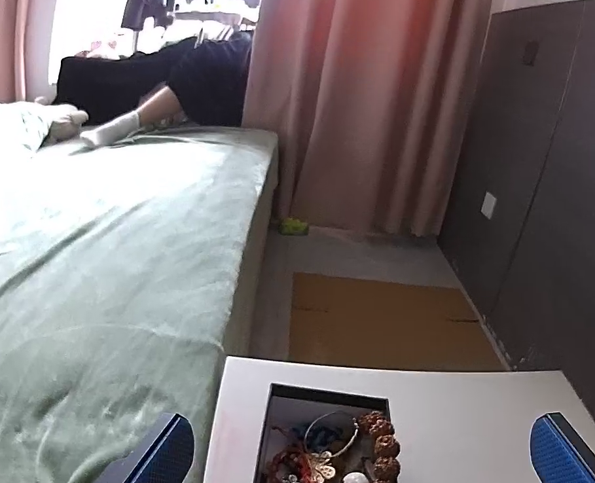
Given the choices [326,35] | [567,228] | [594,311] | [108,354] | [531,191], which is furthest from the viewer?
[326,35]

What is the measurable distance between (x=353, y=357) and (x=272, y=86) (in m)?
1.112

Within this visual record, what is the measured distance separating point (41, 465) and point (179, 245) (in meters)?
0.446

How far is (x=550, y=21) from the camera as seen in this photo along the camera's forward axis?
1011mm

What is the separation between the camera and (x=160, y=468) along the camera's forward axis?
83mm

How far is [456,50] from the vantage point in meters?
1.451

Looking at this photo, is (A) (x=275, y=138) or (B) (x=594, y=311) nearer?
(B) (x=594, y=311)

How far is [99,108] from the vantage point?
154.5 cm

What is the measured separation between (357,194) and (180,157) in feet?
2.691

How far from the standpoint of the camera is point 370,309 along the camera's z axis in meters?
1.323

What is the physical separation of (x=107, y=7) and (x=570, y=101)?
87.11 inches

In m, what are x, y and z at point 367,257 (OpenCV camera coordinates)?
(0.292, 0.066, 1.668)

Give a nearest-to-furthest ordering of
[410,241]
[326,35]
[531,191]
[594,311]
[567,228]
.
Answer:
[594,311] → [567,228] → [531,191] → [326,35] → [410,241]

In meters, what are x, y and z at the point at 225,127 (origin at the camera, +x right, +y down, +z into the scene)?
(-0.298, -0.463, 1.574)

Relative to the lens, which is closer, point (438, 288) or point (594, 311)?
point (594, 311)

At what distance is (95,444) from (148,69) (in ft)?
5.330

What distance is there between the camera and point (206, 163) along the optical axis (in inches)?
44.94

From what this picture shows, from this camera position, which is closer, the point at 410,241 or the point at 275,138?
the point at 275,138

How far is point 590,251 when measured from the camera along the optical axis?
2.642ft

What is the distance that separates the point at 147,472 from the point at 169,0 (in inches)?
86.79

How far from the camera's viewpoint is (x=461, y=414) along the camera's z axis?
0.373 meters

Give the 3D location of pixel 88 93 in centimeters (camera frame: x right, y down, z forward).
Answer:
(-94.9, -68.3, 155.4)

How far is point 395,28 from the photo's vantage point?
1.410 m
